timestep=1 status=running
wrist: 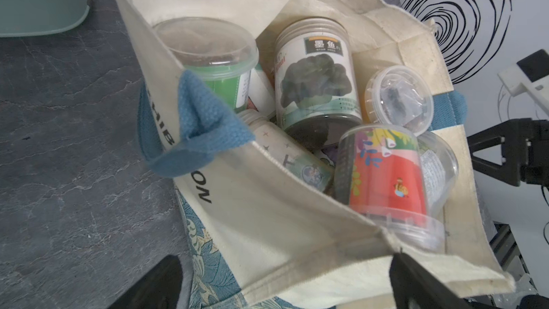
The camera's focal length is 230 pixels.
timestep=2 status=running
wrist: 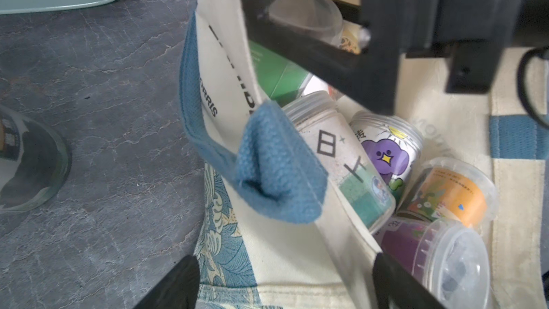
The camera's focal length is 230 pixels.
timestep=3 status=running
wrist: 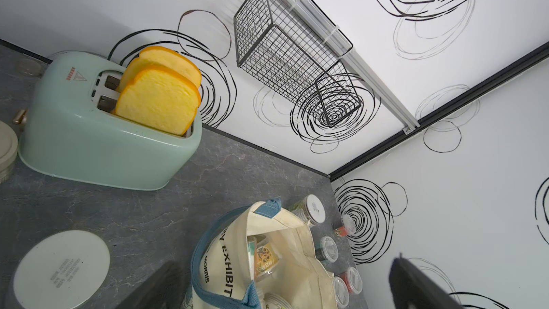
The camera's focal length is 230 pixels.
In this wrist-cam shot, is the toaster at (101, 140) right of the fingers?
no

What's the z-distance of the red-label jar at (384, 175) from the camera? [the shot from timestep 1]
around 0.134 m

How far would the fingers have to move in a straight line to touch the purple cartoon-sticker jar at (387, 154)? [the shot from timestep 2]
around 0.163 m

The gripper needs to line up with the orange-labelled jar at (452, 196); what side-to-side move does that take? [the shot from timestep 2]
right: 0.142 m

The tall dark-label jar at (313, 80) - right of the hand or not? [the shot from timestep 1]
yes

